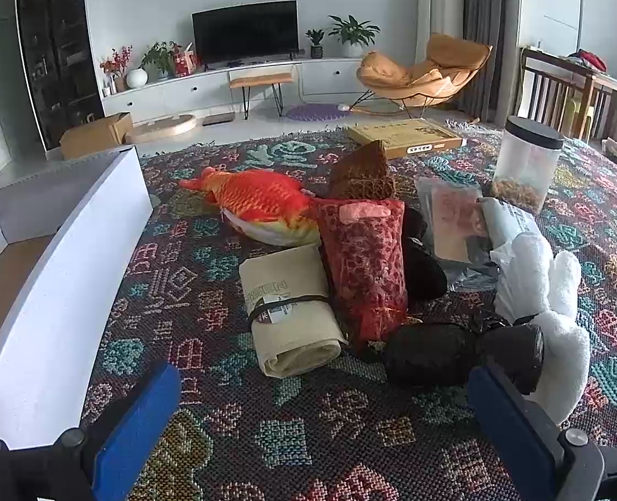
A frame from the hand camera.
**Question:** distance from camera to the white open box seen at (42, 284)?
(a) 0.108m
(b) 0.190m
(c) 0.333m
**Answer:** b

**Question:** Give me the depth of the red patterned pouch seen at (364, 268).
(a) 0.085m
(b) 0.144m
(c) 0.417m
(d) 0.245m
**Answer:** d

**Question:** Determine whether the patterned tablecloth seen at (307, 444) is positioned farther from the camera than point (150, 261).
(a) No
(b) Yes
**Answer:** a

**Question:** In three-dimensional space, how far apart are the black lid seen at (534, 131) and the orange fish plush seen at (263, 205)?
(a) 0.636m
(b) 0.184m
(c) 0.342m
**Answer:** c

**Question:** Give me the direct distance from the white open box seen at (42, 284) to the red patterned pouch seen at (364, 268).
(a) 0.241m
(b) 0.132m
**Answer:** a

**Question:** Checking: how far is the orange fish plush seen at (263, 205) from my camera right now?
(a) 0.358m
(b) 0.574m
(c) 0.223m
(d) 0.139m
**Answer:** a

**Question:** Please give distance of the rolled beige cloth seen at (287, 309) from the patterned tablecloth seen at (307, 444).
(a) 0.610m
(b) 0.097m
(c) 0.179m
(d) 0.331m
**Answer:** b

